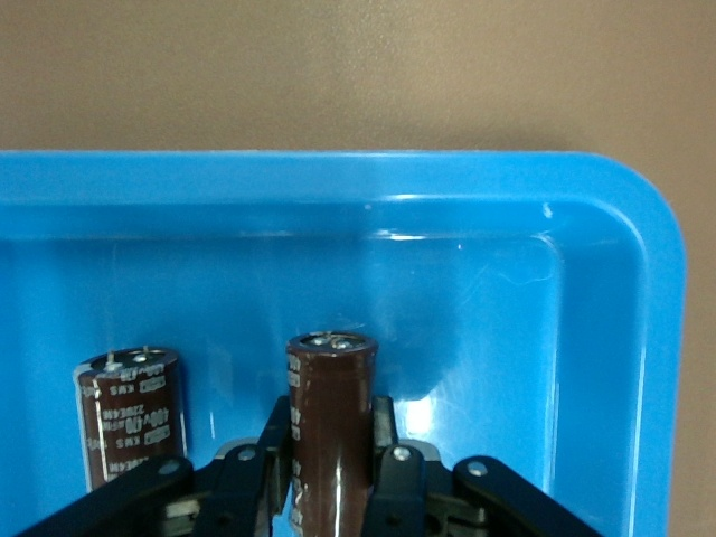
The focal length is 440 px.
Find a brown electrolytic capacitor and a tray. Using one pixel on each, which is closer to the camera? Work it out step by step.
Brown electrolytic capacitor: at (331, 364), depth ~ 12.9 cm
Tray: at (512, 280), depth ~ 15.7 cm
Depths: 12.9 < 15.7
Closer to the camera: brown electrolytic capacitor
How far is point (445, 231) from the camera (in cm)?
15.2
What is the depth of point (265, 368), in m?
0.155
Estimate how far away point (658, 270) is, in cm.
12.8
